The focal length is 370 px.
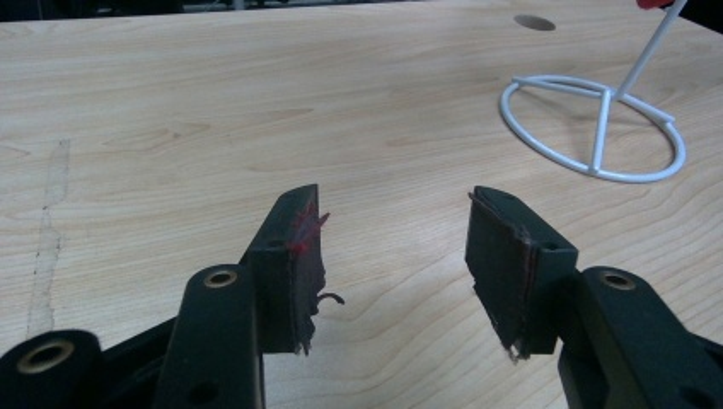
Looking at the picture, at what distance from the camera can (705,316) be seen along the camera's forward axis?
7.05 inches

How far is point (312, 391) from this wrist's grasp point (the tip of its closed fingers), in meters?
0.080

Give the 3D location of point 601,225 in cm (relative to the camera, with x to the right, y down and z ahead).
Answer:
(14.0, 1.2, 21.5)

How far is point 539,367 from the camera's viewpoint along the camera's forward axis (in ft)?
0.506

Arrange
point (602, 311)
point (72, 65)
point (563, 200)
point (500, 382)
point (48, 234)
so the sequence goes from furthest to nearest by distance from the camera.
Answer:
point (72, 65) > point (563, 200) > point (48, 234) > point (500, 382) > point (602, 311)

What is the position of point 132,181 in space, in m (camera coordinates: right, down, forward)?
(-0.128, -0.013, 0.204)

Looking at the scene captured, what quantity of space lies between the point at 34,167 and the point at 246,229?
0.128 meters

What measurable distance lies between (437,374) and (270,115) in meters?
0.196

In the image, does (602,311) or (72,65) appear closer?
(602,311)

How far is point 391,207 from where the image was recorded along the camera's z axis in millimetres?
210

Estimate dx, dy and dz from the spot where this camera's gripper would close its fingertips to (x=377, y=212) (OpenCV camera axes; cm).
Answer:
(-0.1, 0.2, 9.5)

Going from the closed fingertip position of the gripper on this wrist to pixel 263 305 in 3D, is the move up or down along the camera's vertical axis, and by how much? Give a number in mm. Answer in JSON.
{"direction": "down", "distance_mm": 19}

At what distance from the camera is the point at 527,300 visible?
0.077m

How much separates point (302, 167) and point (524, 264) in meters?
0.167

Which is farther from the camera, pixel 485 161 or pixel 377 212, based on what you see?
pixel 485 161

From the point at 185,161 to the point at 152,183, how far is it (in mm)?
23

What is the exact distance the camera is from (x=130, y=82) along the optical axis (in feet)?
0.890

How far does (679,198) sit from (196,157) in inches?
12.14

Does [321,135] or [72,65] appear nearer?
[321,135]

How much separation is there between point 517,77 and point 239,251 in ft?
0.890

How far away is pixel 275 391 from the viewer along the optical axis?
0.455 feet

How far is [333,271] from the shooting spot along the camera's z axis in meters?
0.177

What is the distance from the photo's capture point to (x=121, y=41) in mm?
312

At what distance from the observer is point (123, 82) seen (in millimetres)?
270

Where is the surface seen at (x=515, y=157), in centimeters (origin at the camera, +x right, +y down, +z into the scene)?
(10.5, -3.2, 25.3)

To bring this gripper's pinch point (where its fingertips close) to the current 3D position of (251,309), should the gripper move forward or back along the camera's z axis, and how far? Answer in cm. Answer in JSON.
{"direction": "back", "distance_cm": 4.9}

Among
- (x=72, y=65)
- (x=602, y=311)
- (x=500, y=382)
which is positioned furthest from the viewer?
(x=72, y=65)
